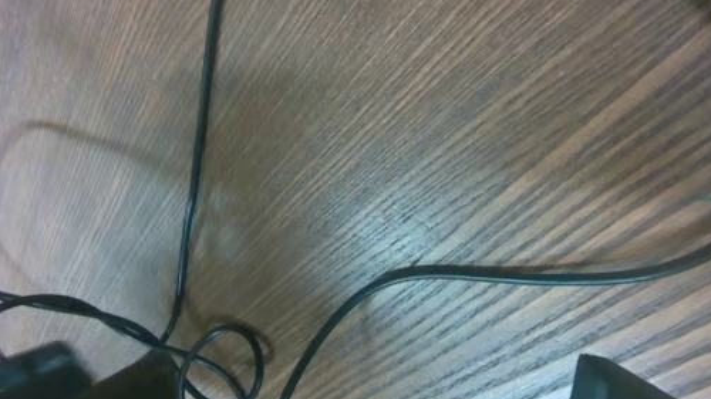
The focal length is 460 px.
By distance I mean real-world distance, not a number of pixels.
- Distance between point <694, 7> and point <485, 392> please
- approximately 5.0 inches
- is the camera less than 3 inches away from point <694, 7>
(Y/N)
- N
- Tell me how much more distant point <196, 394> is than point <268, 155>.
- approximately 2.7 inches
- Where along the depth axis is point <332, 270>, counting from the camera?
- approximately 6.9 inches
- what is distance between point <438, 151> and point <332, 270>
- approximately 2.5 inches
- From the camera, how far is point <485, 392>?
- approximately 6.0 inches
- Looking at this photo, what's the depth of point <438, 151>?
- approximately 5.6 inches
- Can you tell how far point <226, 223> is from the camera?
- approximately 7.9 inches
